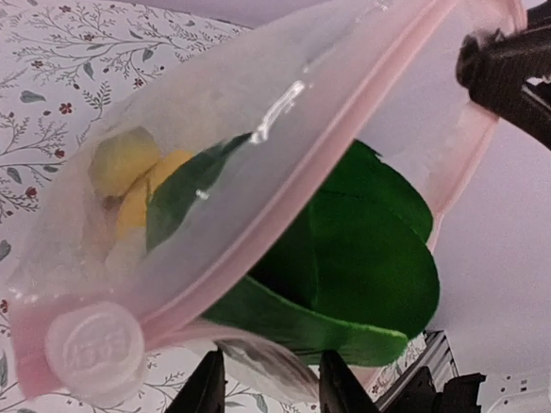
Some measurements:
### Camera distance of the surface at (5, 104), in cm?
It's about 25.2 cm away.

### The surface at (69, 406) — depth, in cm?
That's 19.7 cm.

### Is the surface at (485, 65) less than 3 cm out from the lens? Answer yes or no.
No.

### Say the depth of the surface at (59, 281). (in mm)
Approximately 234 mm.

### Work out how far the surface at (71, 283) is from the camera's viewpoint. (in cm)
23.9 cm.

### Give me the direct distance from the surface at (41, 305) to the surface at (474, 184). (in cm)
The distance is about 62.9 cm.

